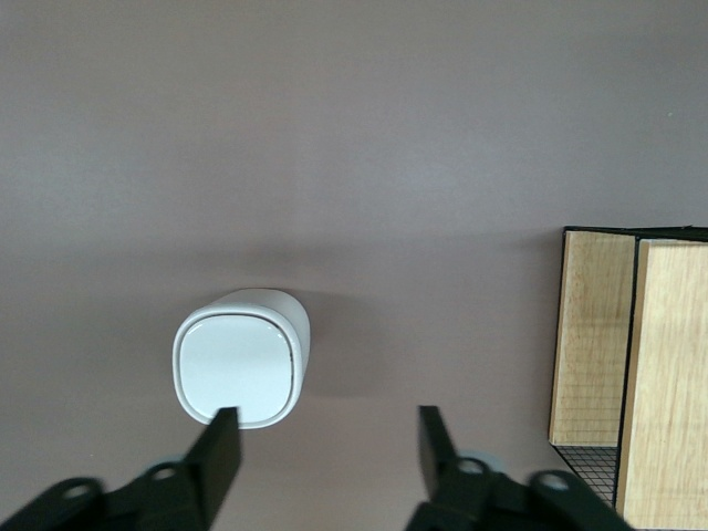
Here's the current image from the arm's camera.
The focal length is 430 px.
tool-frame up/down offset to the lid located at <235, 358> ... 77 mm down
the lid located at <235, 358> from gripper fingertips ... 307 mm
